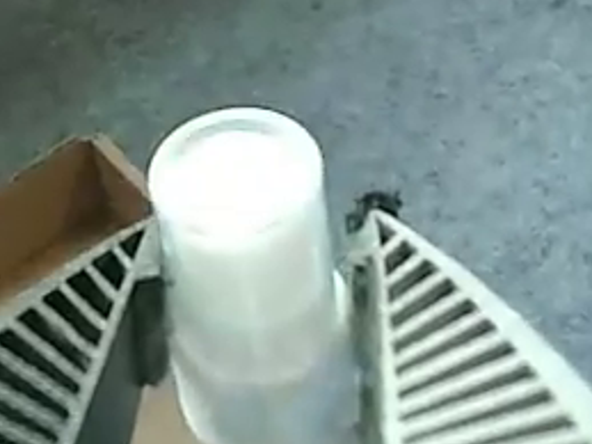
Report the depth value at pixel (250, 278). Report lengths in inches. Return JSON.
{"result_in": 4.8}

Could you estimate how far pixel (83, 312) is from the camera in inches? Return JSON.
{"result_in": 4.6}

Give the depth of pixel (60, 127) relative to the camera. Report lengths in inches. Return JSON.
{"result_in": 17.5}

Pixel (485, 236) — depth in inches? Return JSON.
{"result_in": 15.6}

What's the distance from my viewpoint to pixel (40, 42) in inches? Return JSON.
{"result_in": 18.8}

Is pixel (474, 1) set back farther from the camera than pixel (286, 397)? Return JSON.
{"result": true}

So how far is pixel (250, 278) from pixel (286, 397) in inches? Return JSON.
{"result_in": 0.7}

